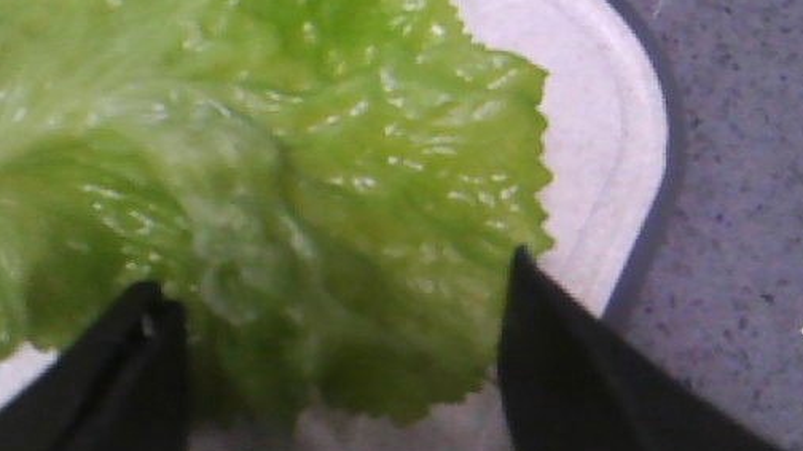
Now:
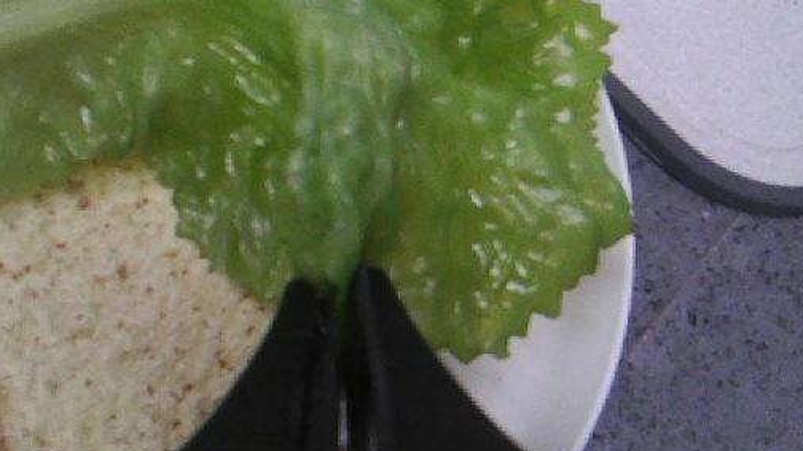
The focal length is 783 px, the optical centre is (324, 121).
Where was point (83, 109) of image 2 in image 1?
moved
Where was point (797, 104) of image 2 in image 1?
out of view
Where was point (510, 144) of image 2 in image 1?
moved
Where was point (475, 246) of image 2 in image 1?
moved
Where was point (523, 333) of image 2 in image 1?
moved
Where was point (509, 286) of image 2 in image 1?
moved
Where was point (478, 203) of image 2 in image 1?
moved
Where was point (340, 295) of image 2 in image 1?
on the gripper
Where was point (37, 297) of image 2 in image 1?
out of view
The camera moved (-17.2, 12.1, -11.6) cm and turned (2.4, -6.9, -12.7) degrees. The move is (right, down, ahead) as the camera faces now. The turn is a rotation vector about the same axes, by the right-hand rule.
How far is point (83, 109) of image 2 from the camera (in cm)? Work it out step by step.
In image 1: it moved, so can't triangulate
Estimated depth ≈ 14.7 cm
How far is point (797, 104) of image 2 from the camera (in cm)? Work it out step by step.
In image 1: out of view, so can't triangulate
Estimated depth ≈ 21.9 cm
